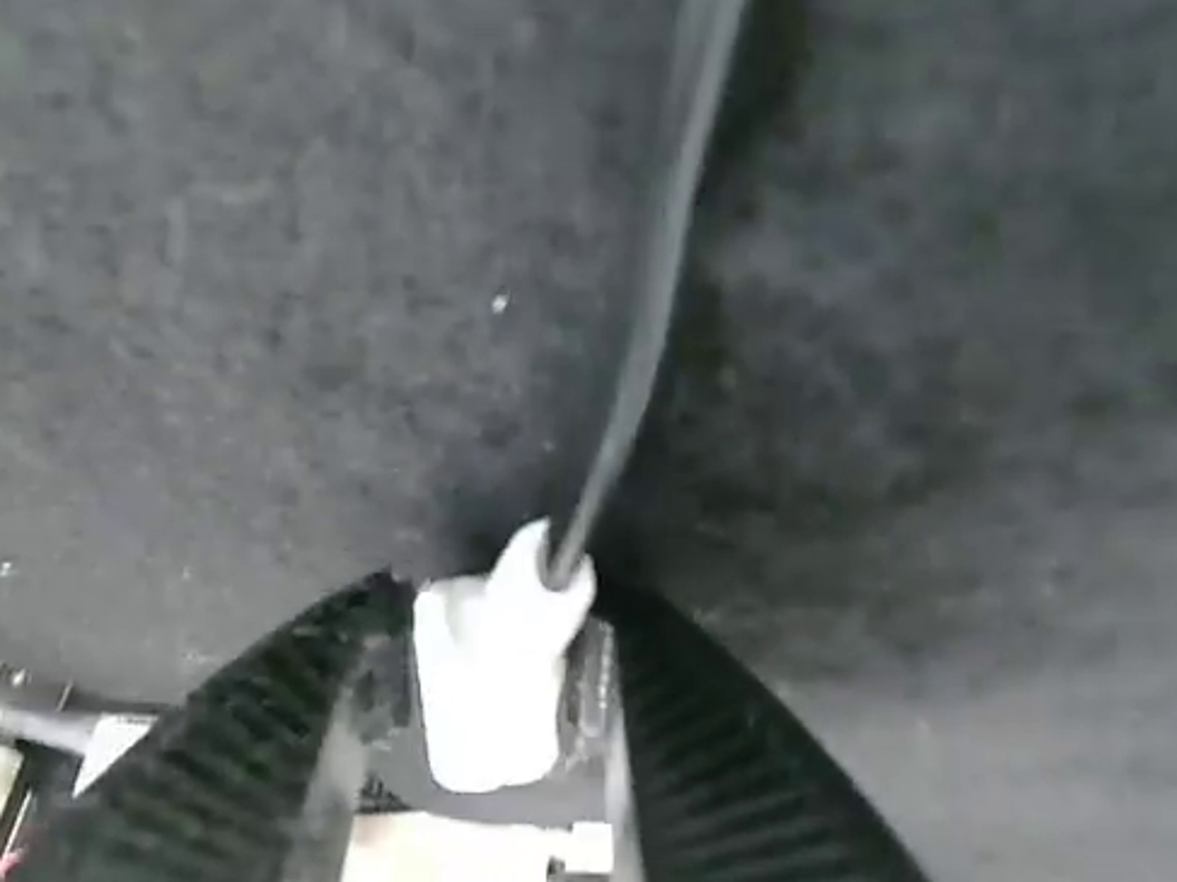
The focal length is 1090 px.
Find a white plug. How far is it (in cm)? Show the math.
Location: (494, 634)
Endpoints: (416, 656), (564, 656)
Size in the image = 564 - 416 = 148 px
True size ≈ 1.7 cm
Distance = focal length × true size / size in the image = 1090 × 1.7 / 148 = 12.5 cm
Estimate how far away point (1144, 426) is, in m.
0.088
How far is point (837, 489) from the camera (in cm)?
10.4
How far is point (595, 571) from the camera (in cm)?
12.9
